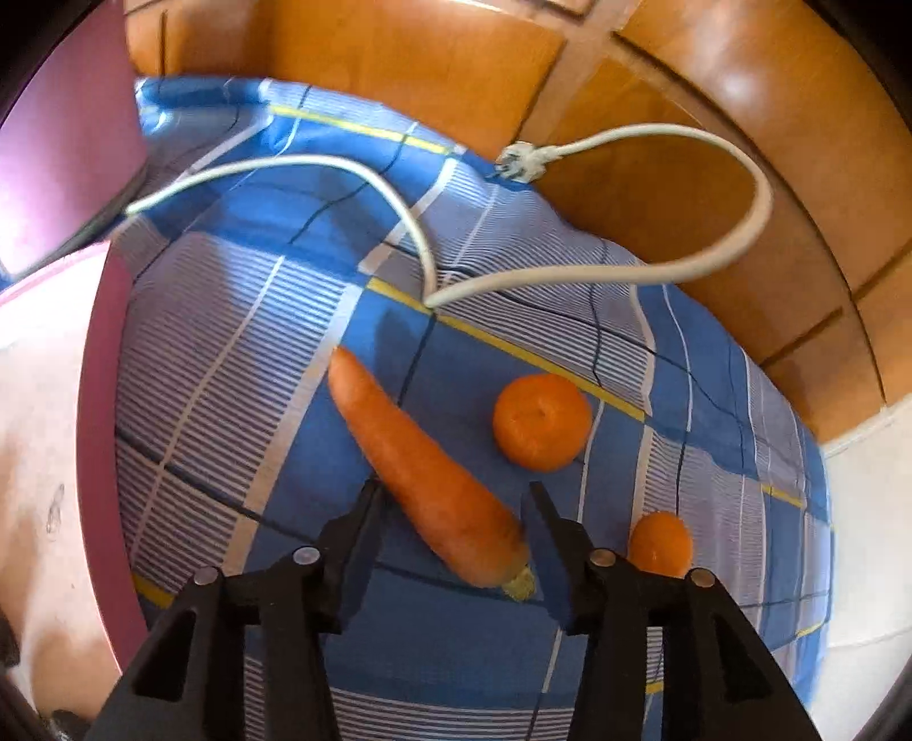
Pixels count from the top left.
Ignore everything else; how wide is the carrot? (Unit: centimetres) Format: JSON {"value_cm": 2.3}
